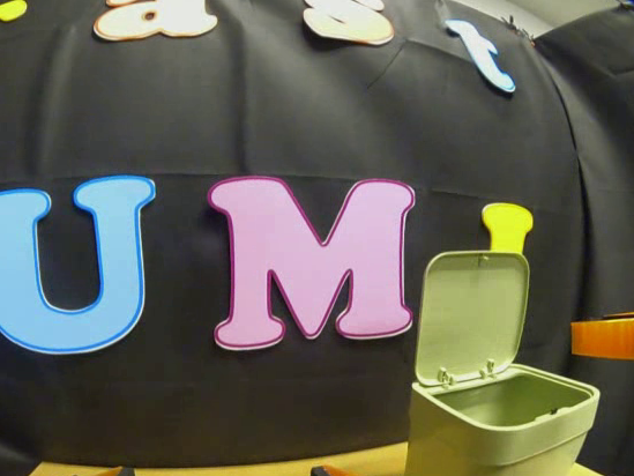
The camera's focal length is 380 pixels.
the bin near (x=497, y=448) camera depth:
27.0 cm
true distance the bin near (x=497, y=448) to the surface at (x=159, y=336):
49.4 cm
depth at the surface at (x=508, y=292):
48.8 cm
